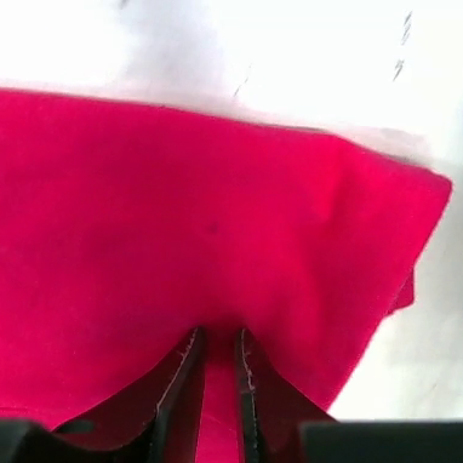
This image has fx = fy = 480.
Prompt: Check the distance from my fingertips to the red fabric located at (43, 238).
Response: About 60 millimetres.

